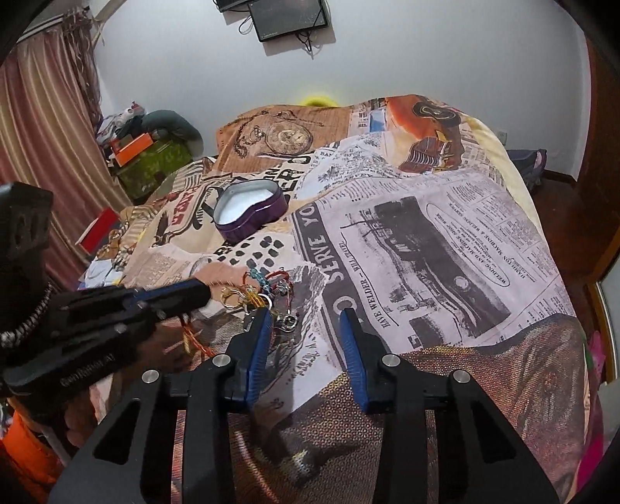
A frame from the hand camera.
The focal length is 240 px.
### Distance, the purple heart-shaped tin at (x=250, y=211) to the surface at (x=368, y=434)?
0.27 metres

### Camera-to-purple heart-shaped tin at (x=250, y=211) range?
0.30 metres

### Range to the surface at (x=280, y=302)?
0.18 metres

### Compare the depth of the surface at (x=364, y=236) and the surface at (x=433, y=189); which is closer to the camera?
The surface at (x=364, y=236)

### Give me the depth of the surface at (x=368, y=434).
0.09 metres

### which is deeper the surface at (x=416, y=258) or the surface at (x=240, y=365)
The surface at (x=416, y=258)

